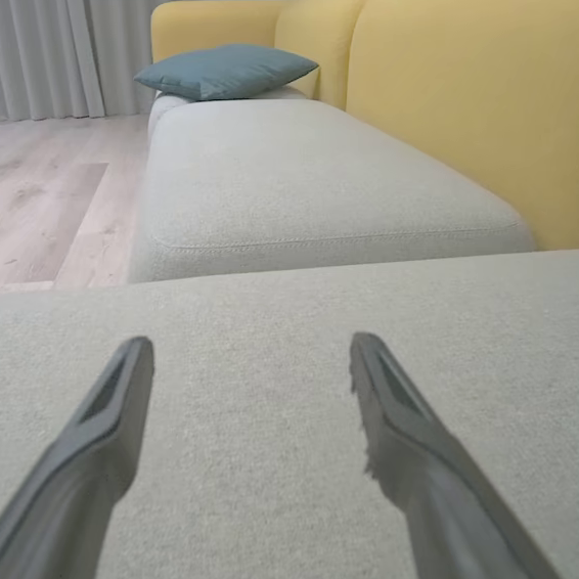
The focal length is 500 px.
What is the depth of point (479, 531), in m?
0.06
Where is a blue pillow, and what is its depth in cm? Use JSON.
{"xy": [232, 72], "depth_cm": 161.2}
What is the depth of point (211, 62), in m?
1.66
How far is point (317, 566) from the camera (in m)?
0.21
